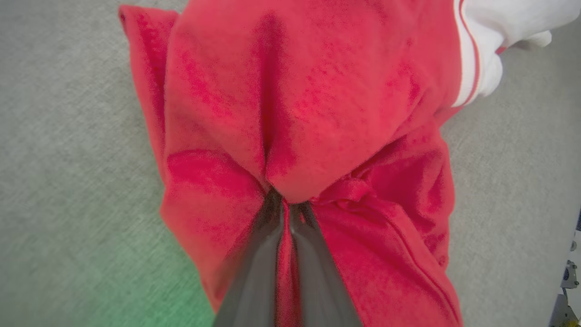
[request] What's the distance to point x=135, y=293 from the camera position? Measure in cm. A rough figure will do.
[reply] about 8 cm
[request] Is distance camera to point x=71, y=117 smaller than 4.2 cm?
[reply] no
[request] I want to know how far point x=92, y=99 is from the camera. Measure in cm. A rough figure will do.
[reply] about 10 cm
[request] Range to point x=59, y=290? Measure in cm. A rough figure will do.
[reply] about 8 cm
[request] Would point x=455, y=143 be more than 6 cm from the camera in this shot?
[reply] yes
